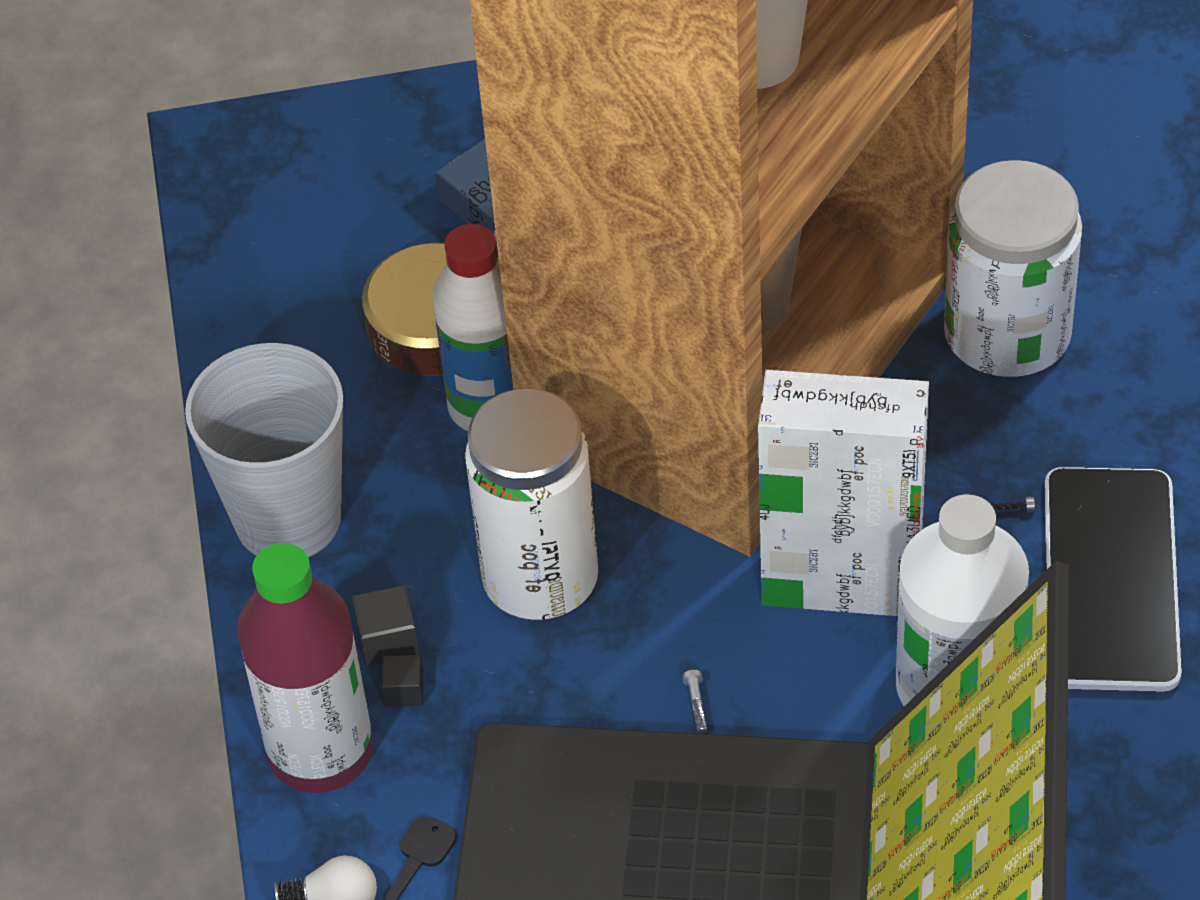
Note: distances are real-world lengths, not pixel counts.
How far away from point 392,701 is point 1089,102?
631mm

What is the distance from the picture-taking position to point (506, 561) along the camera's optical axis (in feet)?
6.19

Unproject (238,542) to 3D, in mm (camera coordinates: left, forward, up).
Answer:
(215, 1977, -55)

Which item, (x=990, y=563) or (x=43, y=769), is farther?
(x=43, y=769)

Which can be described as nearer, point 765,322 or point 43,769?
point 765,322

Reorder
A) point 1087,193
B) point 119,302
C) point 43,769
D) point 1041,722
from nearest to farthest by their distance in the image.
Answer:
point 1041,722
point 1087,193
point 43,769
point 119,302

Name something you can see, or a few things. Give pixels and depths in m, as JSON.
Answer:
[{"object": "key", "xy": [422, 850], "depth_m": 1.837}, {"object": "cube", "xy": [402, 680], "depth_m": 1.885}]

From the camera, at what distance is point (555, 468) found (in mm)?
1825

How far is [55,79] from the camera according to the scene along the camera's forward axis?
3.37 m

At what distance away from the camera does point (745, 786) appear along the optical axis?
184.1 centimetres

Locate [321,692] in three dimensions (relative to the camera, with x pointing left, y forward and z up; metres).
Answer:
(0.150, 1.792, -0.131)

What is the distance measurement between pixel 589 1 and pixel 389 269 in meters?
0.43

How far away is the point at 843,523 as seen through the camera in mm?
1856

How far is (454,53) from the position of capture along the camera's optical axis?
3360mm

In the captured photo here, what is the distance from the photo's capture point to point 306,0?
3417mm

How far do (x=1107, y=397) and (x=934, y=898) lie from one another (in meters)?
0.42

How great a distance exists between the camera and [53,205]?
326.0cm

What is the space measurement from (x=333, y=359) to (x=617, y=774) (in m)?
0.36
